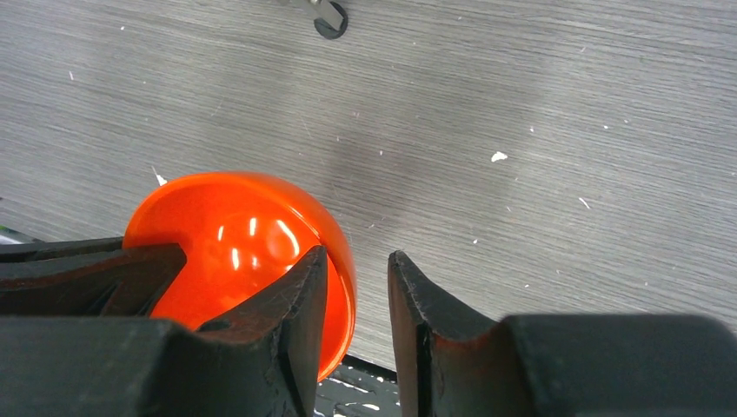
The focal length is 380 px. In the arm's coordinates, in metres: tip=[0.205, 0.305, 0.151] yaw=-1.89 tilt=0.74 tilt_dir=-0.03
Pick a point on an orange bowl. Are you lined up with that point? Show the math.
Orange bowl: at (244, 221)
Where the gripper would land if lowered straight down: (406, 207)
Gap right in the image ≈ -0.063 m
Gap up in the image ≈ 0.008 m (measured parallel to the ground, though from here the point appears below the landing spot)
Image right, in the arm's axes = (cos(yaw), sin(yaw)) = (cos(-1.89), sin(-1.89)) = (-0.314, -0.949)
Image up, in the arm's axes = (-sin(yaw), cos(yaw)) = (0.949, -0.314)
Move = gap right × image right + gap up × image up = -0.063 × (-0.314, -0.949) + 0.008 × (0.949, -0.314) = (0.027, 0.057) m
New position = tip + move = (0.205, 0.305) + (0.027, 0.057) = (0.232, 0.362) m
Length of the move = √(0.027² + 0.057²) = 0.063 m
Lined up (within 0.02 m)? 0.063 ≥ 0.02, so no
